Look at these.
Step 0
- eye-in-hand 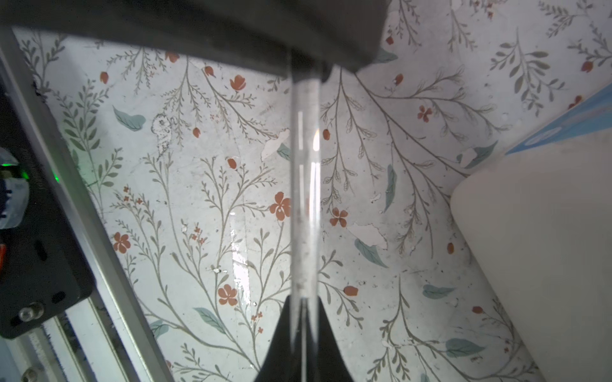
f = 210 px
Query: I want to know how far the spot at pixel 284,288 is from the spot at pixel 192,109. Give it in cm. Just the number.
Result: 15.2
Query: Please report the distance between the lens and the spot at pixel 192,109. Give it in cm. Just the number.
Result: 17.1
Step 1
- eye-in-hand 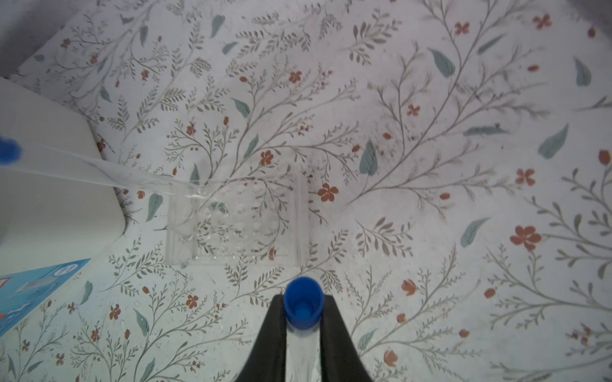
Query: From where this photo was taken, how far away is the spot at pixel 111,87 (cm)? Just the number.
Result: 30.2
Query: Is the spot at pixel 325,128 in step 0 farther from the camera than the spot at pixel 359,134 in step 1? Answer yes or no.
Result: No
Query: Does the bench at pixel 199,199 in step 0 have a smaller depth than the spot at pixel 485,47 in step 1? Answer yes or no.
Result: Yes
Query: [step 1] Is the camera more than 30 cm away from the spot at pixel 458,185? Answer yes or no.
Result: No
